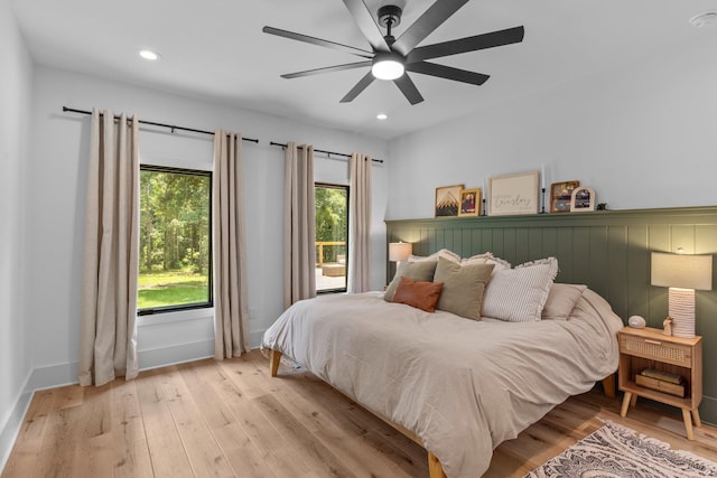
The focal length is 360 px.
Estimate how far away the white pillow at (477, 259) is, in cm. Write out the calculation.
Edges: (461, 259), (493, 256)
True size ≈ 31.8 cm
Apparent size = √((493 − 461)² + (259 − 256)²) = 32 px
Distance = focal length × true size / apparent size = 360 × 31.8 / 32 = 357.8 cm
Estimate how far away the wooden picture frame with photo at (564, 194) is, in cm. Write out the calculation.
Edges: (564, 181), (564, 212)
True size ≈ 28.3 cm
Apparent size = 212 − 181 = 31 px
Distance = focal length × true size / apparent size = 360 × 28.3 / 31 = 328.6 cm
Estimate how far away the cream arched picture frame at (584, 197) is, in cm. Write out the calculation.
Edges: (582, 186), (582, 212)
True size ≈ 22.6 cm
Apparent size = 212 − 186 = 26 px
Distance = focal length × true size / apparent size = 360 × 22.6 / 26 = 312.9 cm
